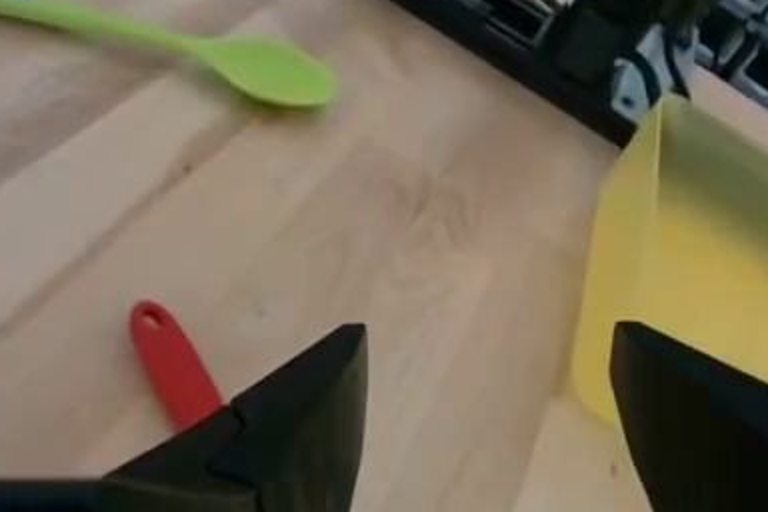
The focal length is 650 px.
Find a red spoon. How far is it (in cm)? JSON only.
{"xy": [179, 377], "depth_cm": 22.1}
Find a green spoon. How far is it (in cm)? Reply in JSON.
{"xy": [269, 67], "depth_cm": 32.8}
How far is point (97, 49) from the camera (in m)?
0.308
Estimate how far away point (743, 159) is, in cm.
37.8
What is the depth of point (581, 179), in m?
0.396
